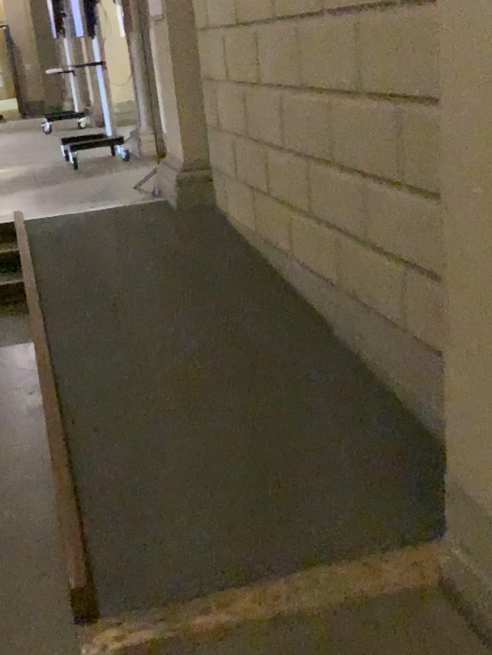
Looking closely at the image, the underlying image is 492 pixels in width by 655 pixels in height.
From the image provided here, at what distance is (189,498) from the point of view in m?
2.84

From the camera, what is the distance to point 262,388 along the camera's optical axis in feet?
11.5

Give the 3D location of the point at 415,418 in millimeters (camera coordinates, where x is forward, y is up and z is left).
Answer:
(3151, -315, -589)

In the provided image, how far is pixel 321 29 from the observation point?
3.47 m

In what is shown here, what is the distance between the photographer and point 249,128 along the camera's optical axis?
187 inches

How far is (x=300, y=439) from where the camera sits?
3.12m

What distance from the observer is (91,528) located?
2712 millimetres

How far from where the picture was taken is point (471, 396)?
6.71ft

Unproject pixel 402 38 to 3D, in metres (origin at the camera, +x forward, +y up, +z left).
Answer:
(2.78, 0.87, -0.47)

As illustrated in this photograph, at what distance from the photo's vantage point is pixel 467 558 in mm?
2199

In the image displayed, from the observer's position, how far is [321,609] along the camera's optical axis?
231cm

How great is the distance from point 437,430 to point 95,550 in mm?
1184

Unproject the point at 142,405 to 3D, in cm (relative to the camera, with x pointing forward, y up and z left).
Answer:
(342, -30, 39)

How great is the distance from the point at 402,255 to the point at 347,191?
0.51 metres
